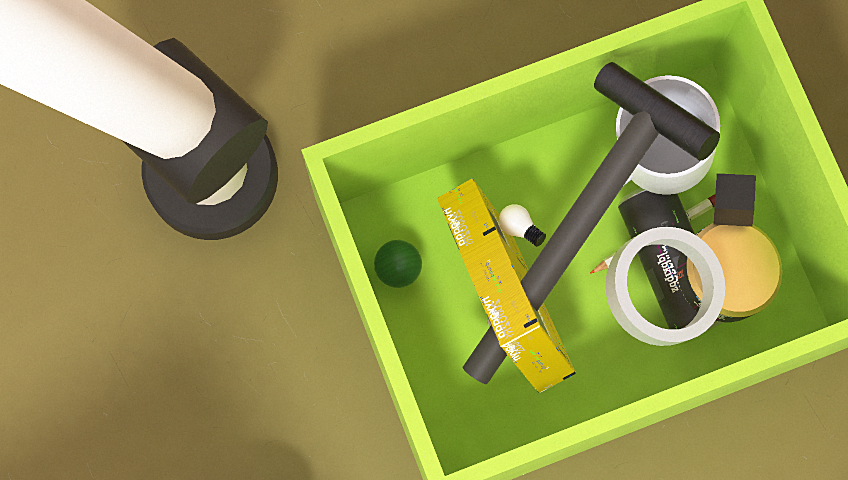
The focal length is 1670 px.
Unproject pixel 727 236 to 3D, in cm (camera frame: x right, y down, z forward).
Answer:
(25.8, -0.3, 142.5)

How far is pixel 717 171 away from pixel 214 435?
0.512m

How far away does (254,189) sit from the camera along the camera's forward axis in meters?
1.490

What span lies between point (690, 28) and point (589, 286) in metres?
0.253

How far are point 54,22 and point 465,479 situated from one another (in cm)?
52.9

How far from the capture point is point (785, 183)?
1.464 metres

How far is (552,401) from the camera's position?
4.863 feet

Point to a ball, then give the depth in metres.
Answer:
[398,263], 1.465 metres

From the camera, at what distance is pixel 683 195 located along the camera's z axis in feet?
4.989

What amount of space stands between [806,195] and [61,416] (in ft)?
2.220

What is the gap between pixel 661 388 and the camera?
1.484 m

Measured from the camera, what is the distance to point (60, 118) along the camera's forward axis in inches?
60.66

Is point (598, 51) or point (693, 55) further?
point (693, 55)

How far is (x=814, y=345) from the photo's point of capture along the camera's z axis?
1.323 metres

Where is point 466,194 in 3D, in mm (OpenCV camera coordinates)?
(36, -39, 1431)

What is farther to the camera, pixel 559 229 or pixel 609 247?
pixel 609 247

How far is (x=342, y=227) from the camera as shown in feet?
4.411

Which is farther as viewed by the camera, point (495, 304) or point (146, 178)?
point (146, 178)
